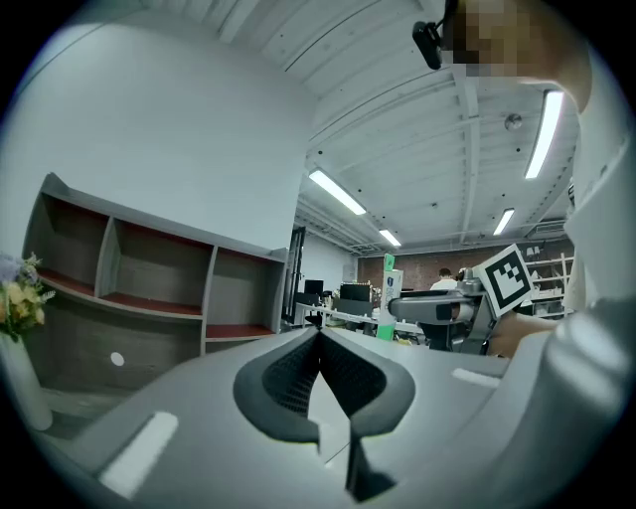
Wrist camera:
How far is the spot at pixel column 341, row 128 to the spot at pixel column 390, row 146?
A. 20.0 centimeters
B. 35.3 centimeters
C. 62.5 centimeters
C. 62.5 centimeters
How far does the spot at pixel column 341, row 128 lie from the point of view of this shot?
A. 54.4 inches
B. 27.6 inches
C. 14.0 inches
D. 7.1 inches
A. 54.4 inches
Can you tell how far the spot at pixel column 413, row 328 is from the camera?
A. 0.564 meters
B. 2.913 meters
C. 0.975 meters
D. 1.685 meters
D. 1.685 meters
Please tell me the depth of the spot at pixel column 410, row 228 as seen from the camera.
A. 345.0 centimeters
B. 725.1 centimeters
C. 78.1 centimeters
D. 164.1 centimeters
A. 345.0 centimeters
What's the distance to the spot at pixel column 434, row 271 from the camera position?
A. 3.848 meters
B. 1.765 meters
A. 3.848 meters
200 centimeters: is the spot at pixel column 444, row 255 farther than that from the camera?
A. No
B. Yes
B. Yes
